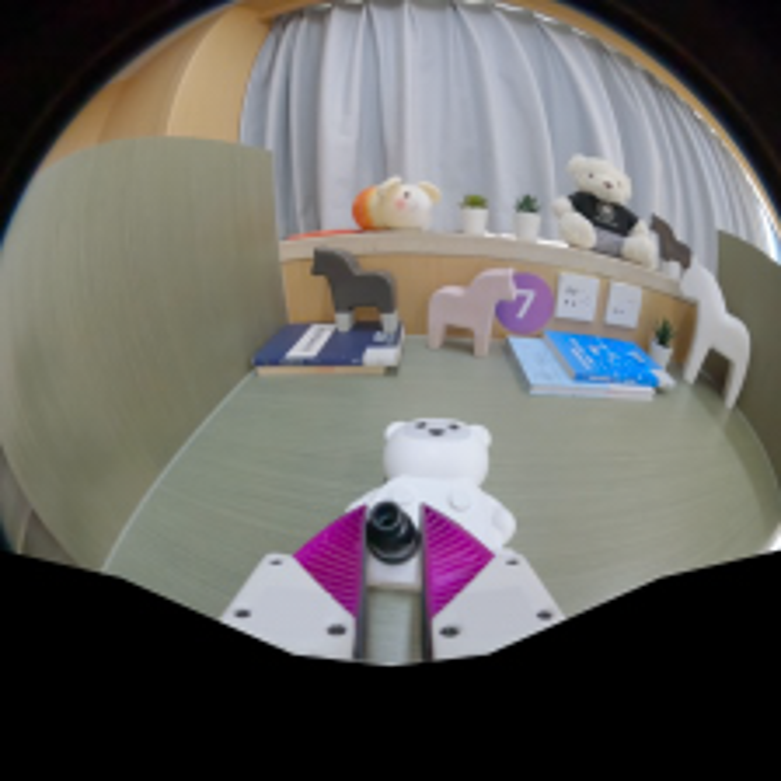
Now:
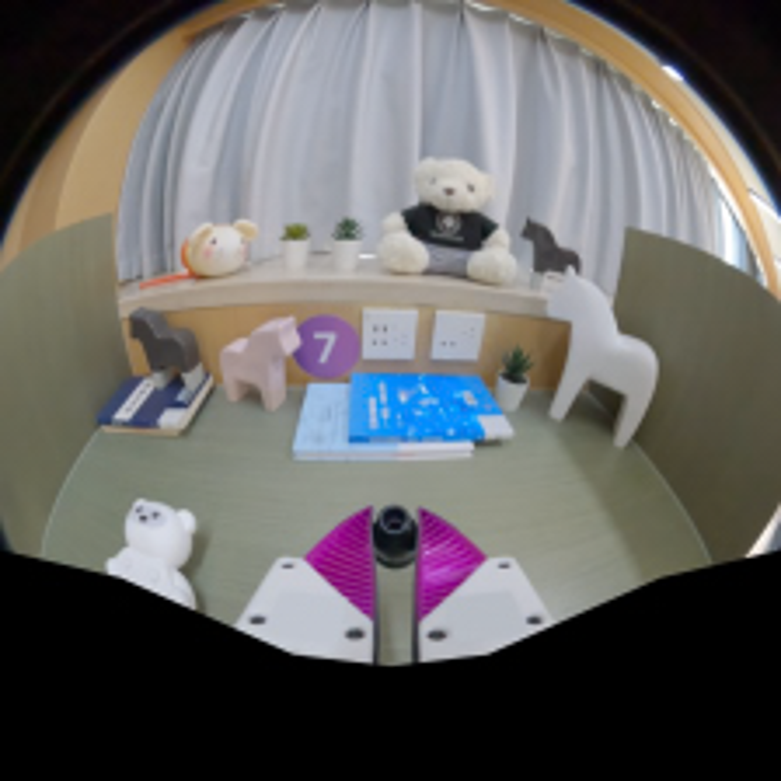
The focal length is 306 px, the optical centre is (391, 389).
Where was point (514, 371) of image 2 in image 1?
[663, 337]
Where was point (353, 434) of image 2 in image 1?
[577, 372]
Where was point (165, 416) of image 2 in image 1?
[369, 353]
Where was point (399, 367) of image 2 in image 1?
[581, 328]
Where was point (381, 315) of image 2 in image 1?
[573, 279]
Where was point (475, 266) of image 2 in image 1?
[630, 248]
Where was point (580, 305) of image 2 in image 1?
[702, 286]
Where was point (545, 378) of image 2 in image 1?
[675, 350]
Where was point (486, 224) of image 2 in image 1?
[630, 216]
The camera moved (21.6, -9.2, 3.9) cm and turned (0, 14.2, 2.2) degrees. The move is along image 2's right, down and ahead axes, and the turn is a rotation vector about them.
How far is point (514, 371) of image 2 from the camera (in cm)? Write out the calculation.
In image 1: (663, 337)
Lens distortion: too large to triangulate
Depth ~ 50.4 cm
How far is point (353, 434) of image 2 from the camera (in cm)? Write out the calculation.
In image 1: (577, 372)
Lens distortion: too large to triangulate
Depth ~ 40.2 cm
